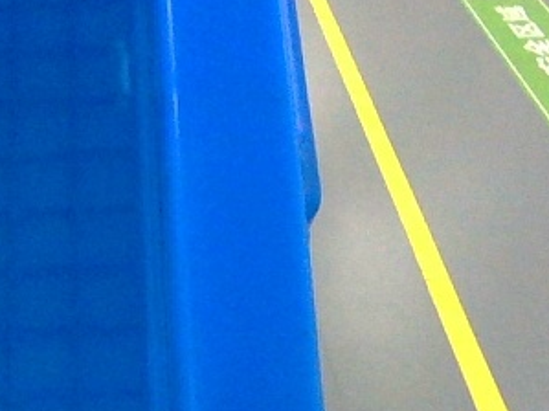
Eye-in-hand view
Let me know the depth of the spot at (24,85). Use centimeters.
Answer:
About 25.6 cm from the camera.
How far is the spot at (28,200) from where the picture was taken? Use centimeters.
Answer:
Maybe 24.2 cm.
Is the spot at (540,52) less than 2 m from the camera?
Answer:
no
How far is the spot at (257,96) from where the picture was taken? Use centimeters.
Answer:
Its depth is about 8.6 cm.
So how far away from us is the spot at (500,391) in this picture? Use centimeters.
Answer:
The camera is 144.6 cm from the spot at (500,391).
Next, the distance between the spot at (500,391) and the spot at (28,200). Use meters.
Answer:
Somewhere around 1.354 m.
